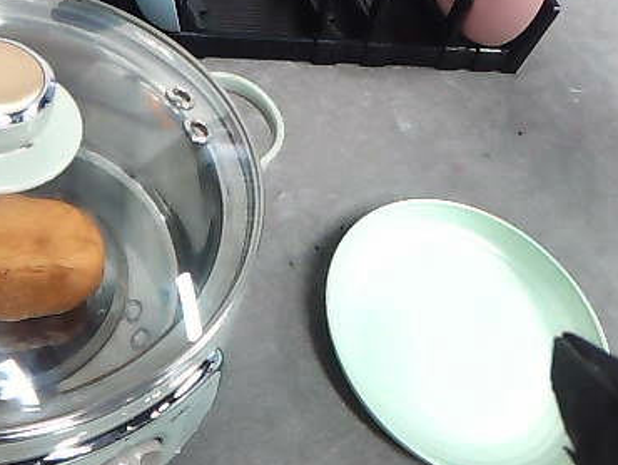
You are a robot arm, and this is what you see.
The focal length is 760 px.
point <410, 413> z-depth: 48.4 cm
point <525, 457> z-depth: 48.5 cm
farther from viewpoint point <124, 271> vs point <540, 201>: point <540, 201>
